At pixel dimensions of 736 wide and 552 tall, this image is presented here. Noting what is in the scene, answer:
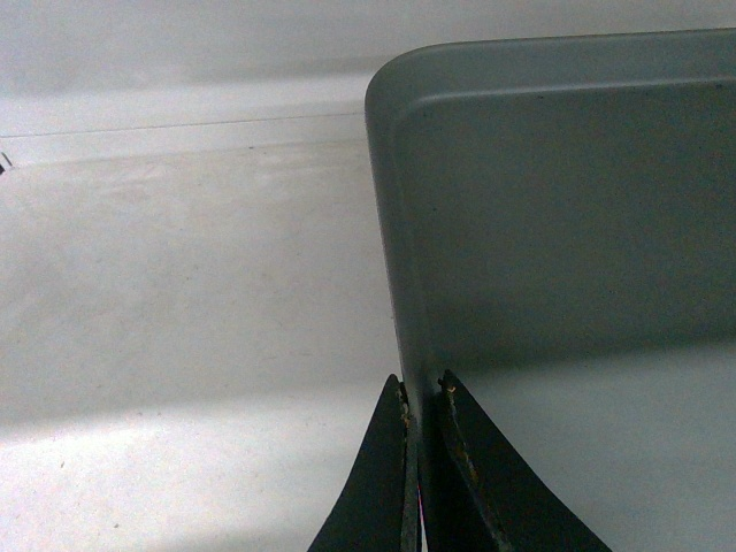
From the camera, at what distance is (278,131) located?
341 millimetres

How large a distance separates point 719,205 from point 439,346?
0.380 ft

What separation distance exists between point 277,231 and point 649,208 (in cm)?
21.0

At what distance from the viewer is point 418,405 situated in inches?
3.77

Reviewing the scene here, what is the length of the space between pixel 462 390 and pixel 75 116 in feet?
1.122

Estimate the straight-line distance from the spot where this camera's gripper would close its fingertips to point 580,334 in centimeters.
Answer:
4.3

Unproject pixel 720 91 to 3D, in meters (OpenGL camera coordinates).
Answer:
(0.134, 0.075, -0.178)

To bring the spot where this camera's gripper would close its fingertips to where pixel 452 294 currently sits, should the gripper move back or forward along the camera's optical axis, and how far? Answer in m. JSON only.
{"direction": "forward", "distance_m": 0.022}

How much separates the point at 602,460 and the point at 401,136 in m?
0.112

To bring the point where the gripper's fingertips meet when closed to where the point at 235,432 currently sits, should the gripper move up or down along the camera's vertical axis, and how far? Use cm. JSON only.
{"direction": "down", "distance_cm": 4.2}

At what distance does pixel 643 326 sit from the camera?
0.366ft

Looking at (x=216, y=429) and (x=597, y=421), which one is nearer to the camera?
(x=597, y=421)

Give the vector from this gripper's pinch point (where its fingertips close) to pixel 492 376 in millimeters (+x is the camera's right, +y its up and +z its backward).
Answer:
(18, 1, -7)

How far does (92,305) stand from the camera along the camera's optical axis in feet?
0.830

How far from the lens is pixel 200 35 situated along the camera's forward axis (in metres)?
0.288

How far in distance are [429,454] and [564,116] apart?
12.8 cm

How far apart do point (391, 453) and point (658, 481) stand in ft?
0.199

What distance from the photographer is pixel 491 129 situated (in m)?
0.151

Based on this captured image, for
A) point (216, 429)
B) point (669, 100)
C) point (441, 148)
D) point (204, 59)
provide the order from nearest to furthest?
1. point (441, 148)
2. point (669, 100)
3. point (216, 429)
4. point (204, 59)

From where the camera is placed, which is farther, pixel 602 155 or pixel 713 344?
pixel 602 155

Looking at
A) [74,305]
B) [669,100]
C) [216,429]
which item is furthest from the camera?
[74,305]

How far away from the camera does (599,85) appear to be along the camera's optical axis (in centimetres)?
16.6

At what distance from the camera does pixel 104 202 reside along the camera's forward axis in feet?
1.029

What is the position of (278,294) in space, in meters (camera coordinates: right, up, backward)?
(-0.053, -0.006, -0.254)

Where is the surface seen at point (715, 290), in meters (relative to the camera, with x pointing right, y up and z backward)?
(0.100, -0.002, -0.135)

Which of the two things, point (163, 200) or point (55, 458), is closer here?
point (55, 458)

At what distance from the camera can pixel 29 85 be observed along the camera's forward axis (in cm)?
29.4
